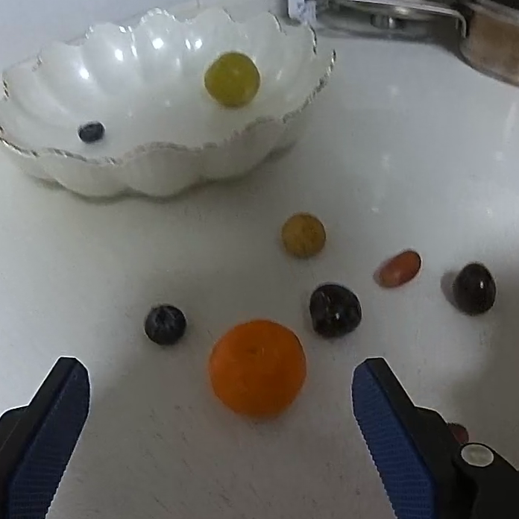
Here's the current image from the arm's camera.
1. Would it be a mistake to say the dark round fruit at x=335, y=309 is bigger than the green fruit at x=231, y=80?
Yes
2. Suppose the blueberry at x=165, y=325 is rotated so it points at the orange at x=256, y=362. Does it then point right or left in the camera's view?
Right
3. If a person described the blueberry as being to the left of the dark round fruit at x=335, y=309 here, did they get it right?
Yes
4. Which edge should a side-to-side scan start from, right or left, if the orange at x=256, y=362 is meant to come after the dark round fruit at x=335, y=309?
Right
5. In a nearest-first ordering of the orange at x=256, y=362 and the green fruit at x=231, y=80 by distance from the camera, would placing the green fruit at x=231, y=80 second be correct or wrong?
Correct
